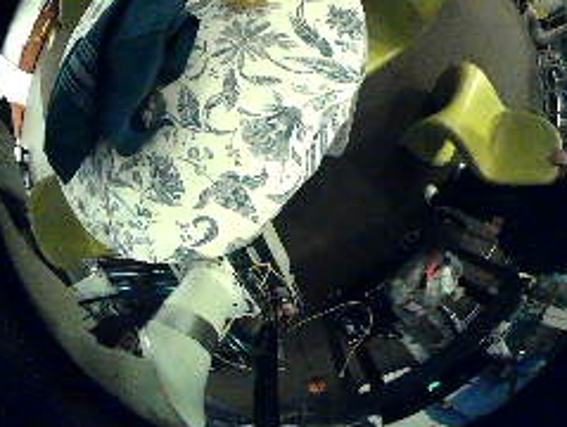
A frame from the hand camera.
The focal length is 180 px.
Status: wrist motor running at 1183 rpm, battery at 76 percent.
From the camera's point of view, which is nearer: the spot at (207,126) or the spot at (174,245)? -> the spot at (207,126)
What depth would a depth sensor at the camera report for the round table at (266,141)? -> 9.1 in
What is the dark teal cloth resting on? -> The dark teal cloth is resting on the patterned table.
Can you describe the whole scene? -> A wide, rounded view looks down on a table with a floral covering and a dark teal cloth on it. Yellow-green chairs stand around the table on a dark floor. Cables and what looks like mechanical equipment clutter the lower part of the view.
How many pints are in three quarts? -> Six pints.
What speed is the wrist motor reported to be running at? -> The wrist motor is reported to be running at 1183 rpm.
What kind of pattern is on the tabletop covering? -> It has a dark floral and leafy pattern on a pale background.
